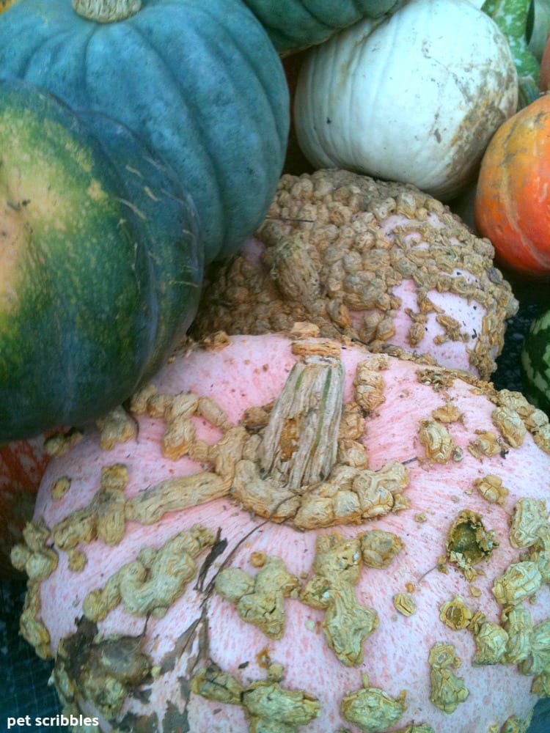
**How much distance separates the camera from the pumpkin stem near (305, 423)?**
around 59.2 cm

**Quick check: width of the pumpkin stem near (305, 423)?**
around 3.8 cm

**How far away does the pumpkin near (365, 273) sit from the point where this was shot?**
around 74.7 cm

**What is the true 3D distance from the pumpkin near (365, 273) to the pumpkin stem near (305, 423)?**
around 18.8 cm

